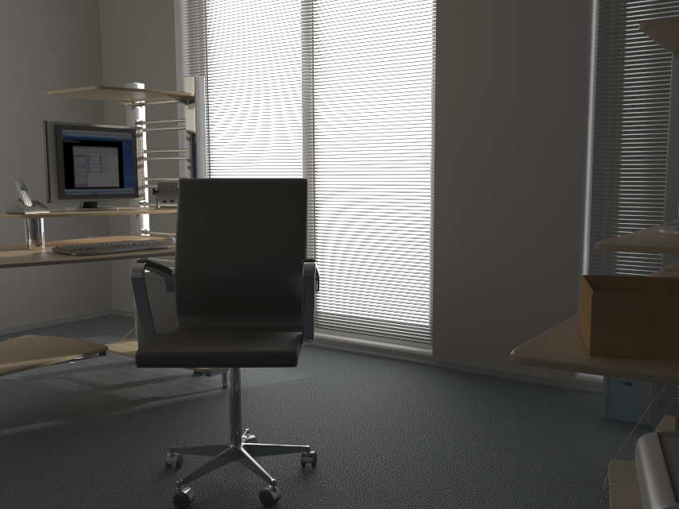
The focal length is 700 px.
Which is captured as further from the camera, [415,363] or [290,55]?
[290,55]

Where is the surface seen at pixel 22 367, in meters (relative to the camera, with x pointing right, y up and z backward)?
(-1.30, -0.46, -2.91)

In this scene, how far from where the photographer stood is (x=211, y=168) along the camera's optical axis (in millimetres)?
4890

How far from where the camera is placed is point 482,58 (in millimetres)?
3603

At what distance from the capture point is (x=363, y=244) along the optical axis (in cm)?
421

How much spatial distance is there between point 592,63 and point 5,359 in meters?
2.99

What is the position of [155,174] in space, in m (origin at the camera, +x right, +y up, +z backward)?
(-1.32, 0.58, -5.11)

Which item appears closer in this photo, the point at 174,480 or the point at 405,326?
the point at 174,480

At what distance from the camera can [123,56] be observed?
5.19m

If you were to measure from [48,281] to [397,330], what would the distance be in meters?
2.61

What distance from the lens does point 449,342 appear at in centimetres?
386

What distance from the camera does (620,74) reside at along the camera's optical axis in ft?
10.8

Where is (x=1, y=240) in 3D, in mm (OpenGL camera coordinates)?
(-2261, 95, -4781)

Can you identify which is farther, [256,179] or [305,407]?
[305,407]

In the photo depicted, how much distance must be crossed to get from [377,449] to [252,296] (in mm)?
774

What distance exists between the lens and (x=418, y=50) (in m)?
3.87

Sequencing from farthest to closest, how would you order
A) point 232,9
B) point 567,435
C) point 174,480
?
point 232,9, point 567,435, point 174,480

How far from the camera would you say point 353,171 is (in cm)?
420

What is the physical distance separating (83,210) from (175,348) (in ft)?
5.14

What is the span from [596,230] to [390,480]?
1.72 m

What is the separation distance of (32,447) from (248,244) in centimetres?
119

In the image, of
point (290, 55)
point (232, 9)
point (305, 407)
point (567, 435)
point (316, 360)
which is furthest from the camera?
point (232, 9)

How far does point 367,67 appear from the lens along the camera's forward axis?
13.4 ft
